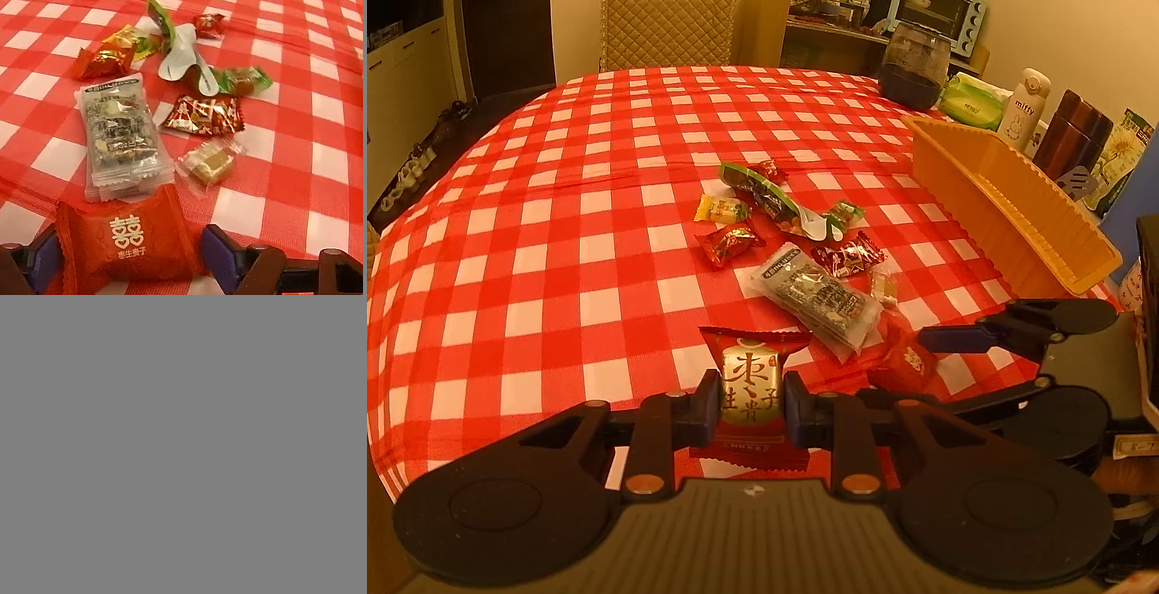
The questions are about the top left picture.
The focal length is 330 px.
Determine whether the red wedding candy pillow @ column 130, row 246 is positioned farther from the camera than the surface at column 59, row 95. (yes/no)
No.
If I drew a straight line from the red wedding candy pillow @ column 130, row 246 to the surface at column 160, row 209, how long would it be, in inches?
Roughly 0.9 inches.
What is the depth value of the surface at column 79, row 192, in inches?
Roughly 7.1 inches.
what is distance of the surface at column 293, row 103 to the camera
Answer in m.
Roughly 0.245 metres.
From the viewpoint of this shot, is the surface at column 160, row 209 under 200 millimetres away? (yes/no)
Yes.
